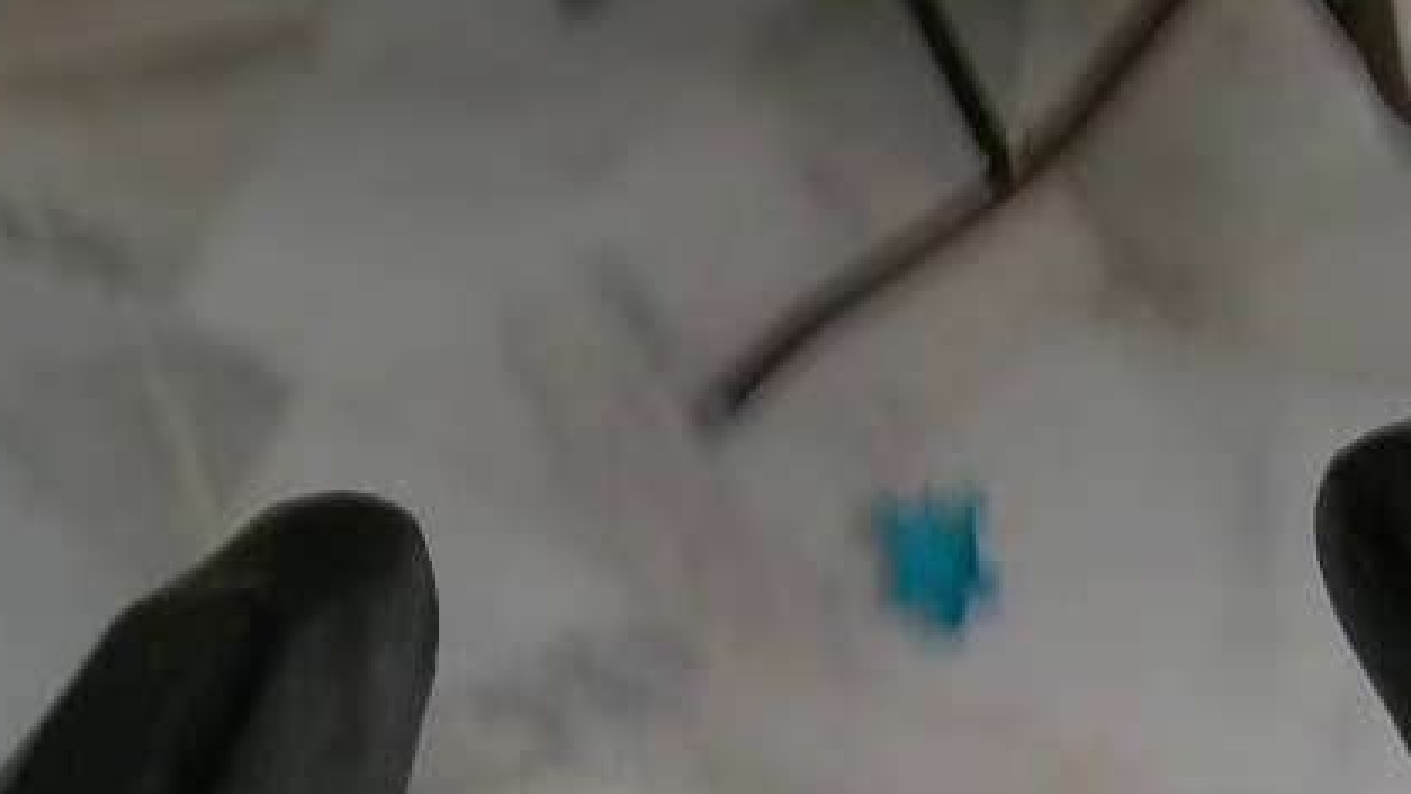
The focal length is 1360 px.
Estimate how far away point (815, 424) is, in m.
0.87
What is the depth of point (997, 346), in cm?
88.3
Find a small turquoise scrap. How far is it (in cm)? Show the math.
Position in the image: (940, 579)
Edge pixels: (924, 491), (948, 634)
Size in the image = sqrt((948 - 924)^2 + (634 - 491)^2) = 145 px
Real size: about 9.1 cm
Distance = focal length * real size / size in the image = 1360 * 9.1 / 145 = 85.4 cm
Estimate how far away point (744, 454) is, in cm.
86.0
